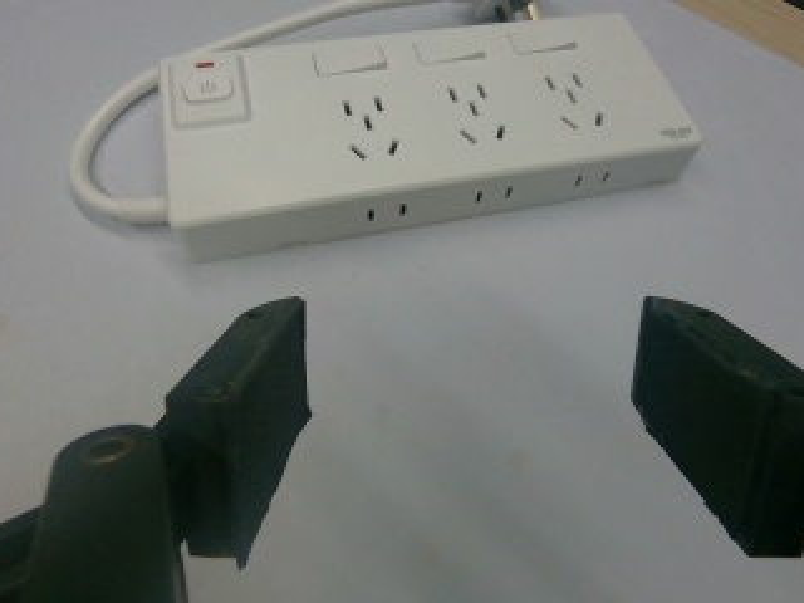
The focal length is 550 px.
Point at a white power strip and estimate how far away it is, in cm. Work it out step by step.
Location: (358, 136)
Edge pixels: (168, 162), (667, 87)
Size in pixels = √((667 - 168)² + (162 - 87)²) = 505 px
Actual size ≈ 21.5 cm
Depth = focal length · actual size / size in pixels = 550 · 21.5 / 505 = 23.4 cm
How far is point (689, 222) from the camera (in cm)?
23.7
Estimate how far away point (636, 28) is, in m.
0.302
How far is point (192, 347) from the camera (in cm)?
19.0
